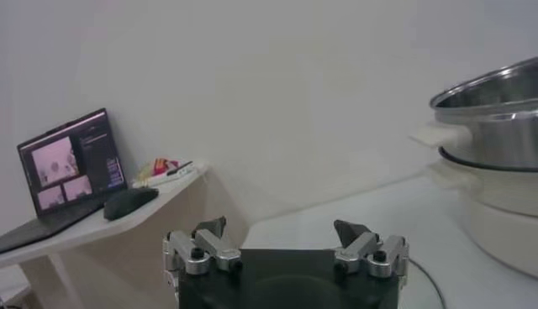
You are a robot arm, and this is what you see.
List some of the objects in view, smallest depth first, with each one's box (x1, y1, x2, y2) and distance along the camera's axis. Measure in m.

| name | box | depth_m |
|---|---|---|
| white steamer pot | [426, 159, 538, 217] | 0.295 |
| white steamer pot | [461, 195, 538, 277] | 0.324 |
| black computer mouse | [103, 188, 159, 220] | 0.513 |
| white power strip | [133, 165, 196, 188] | 0.734 |
| black laptop | [0, 108, 127, 254] | 0.850 |

